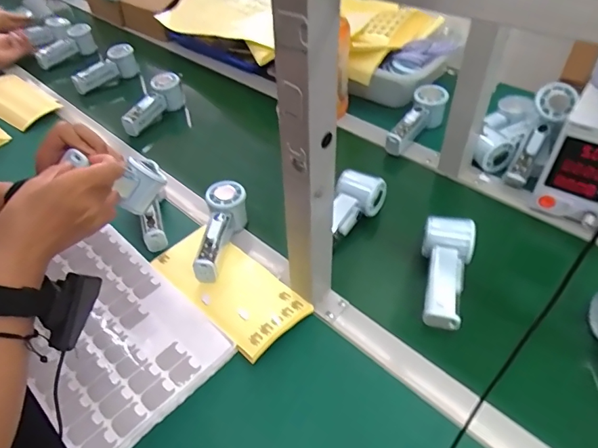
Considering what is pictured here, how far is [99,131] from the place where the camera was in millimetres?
1021

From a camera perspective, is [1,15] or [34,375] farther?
[1,15]

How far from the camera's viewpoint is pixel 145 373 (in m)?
0.499

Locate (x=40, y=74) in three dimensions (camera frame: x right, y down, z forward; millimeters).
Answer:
(-672, -388, 1127)

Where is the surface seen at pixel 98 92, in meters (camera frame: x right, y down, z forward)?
(-0.488, -0.321, 1.064)

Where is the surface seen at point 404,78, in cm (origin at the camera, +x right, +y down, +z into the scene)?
(20.0, -27.6, 86.7)

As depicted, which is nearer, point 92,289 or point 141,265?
point 92,289

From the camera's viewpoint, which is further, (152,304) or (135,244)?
(135,244)

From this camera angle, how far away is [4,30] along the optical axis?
1.161 m

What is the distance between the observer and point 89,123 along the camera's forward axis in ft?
3.356

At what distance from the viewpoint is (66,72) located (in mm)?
1177

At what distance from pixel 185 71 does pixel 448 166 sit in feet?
3.449

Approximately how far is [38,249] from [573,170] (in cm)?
63.8

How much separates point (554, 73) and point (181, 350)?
1.024 meters

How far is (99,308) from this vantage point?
1.836ft

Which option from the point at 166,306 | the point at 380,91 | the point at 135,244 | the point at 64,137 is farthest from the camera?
the point at 380,91

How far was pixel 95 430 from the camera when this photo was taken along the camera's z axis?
45.6cm

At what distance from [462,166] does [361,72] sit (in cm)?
26.0

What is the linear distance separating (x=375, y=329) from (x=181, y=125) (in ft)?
2.123

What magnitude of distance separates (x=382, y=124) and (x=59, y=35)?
0.960 m

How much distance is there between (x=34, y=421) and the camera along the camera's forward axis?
19.42 inches

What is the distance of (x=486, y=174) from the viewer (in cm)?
73.7

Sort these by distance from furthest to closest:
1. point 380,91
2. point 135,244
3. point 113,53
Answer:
1. point 113,53
2. point 380,91
3. point 135,244
